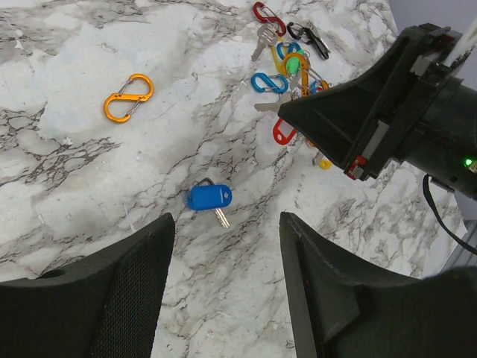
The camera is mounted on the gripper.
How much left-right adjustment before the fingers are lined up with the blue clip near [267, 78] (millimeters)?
Maybe 39 millimeters right.
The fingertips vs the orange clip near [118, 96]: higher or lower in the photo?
The fingertips are lower in the photo.
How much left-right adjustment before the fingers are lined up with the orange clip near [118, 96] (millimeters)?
Maybe 93 millimeters left.
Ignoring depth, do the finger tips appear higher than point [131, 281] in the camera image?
Yes.
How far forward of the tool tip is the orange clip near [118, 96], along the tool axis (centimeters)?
That'd be 12.6 centimeters.
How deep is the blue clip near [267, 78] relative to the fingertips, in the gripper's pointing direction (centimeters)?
The blue clip near [267, 78] is 22.2 centimeters ahead.
